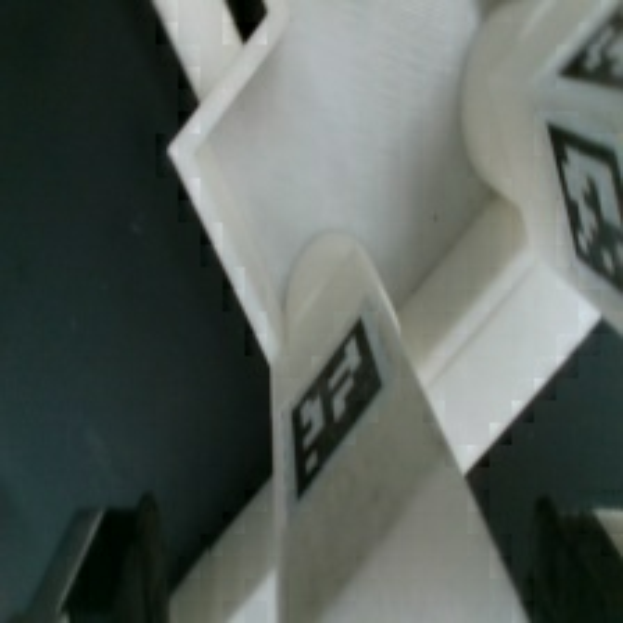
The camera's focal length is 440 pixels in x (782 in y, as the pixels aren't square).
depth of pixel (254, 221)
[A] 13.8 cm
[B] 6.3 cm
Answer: [A]
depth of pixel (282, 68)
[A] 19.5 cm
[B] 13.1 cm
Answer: [B]
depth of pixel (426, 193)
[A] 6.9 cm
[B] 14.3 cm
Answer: [B]
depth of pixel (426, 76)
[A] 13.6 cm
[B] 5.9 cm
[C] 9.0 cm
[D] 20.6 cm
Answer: [A]
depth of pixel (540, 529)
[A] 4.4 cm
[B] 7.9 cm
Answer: [B]
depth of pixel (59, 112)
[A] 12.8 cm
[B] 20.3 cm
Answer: [A]
